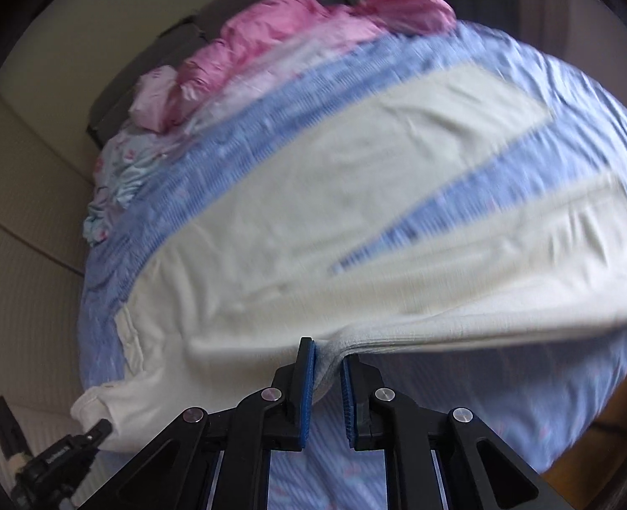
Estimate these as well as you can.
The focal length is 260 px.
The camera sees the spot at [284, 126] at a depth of 435 mm.
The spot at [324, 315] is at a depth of 263 mm.
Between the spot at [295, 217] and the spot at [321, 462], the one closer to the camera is the spot at [321, 462].
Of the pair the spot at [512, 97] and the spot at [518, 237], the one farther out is the spot at [512, 97].
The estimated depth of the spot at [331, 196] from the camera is 336 mm.
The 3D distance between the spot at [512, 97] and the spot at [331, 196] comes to 430 mm.
